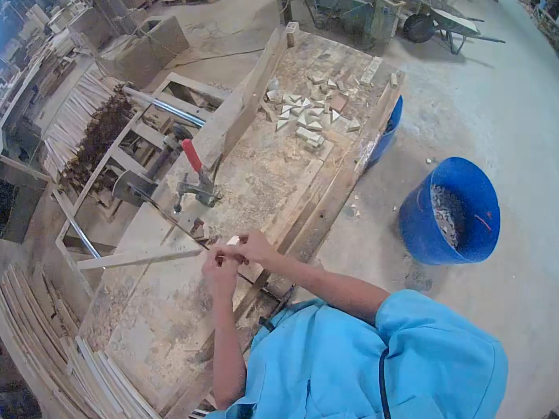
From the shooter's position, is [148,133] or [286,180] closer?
[286,180]

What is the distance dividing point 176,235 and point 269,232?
11.96 inches

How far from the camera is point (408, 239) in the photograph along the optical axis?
4.886 ft

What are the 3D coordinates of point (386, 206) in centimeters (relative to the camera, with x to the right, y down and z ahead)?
(77.1, -1.8, 163.8)

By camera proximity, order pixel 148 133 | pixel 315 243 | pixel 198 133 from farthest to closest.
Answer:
1. pixel 148 133
2. pixel 198 133
3. pixel 315 243

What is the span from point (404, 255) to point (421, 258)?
0.418ft

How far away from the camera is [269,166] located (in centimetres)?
74.9

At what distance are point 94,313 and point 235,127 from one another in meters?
0.91

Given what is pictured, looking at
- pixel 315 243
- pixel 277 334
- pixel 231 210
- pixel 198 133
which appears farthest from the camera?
pixel 198 133

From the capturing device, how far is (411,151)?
1789mm

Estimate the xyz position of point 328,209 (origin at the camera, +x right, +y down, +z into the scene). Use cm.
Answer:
(13.9, -0.1, 67.4)

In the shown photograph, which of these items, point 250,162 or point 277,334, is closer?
point 277,334

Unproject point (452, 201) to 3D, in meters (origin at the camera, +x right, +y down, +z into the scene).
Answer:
(1.239, -0.055, 1.422)

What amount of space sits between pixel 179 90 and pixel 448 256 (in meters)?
2.13

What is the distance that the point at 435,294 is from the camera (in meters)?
1.42

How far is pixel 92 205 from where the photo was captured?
162.1cm

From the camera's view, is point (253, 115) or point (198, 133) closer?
point (253, 115)

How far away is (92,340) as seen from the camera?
674mm

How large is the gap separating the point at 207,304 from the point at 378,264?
124.9 centimetres

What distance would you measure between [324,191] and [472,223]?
141.5cm

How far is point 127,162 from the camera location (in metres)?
1.02

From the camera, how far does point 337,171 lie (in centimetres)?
71.0

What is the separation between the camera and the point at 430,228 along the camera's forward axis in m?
1.37
